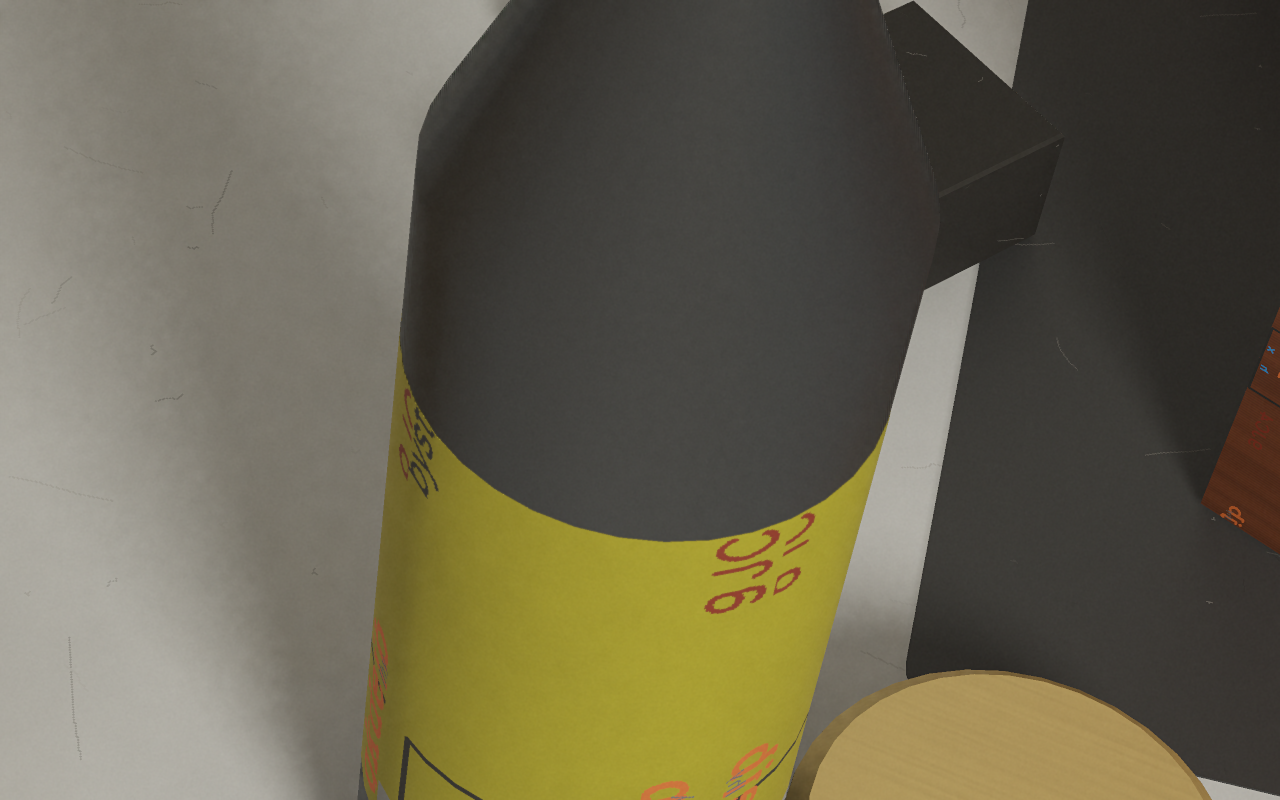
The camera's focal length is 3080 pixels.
Distance of the surface at x=219, y=746 from the lens?
A. 59 centimeters
B. 38 centimeters
=> A
What is the depth value of the surface at x=747, y=279?
A. 41 centimeters
B. 67 centimeters
=> A
Depth reading at the surface at x=712, y=643?
A. 47 centimeters
B. 9 centimeters
C. 27 centimeters
D. 16 centimeters
=> A
The surface at x=761, y=580 is how far from the camera?
A. 46 centimeters
B. 28 centimeters
C. 18 centimeters
D. 74 centimeters
=> A
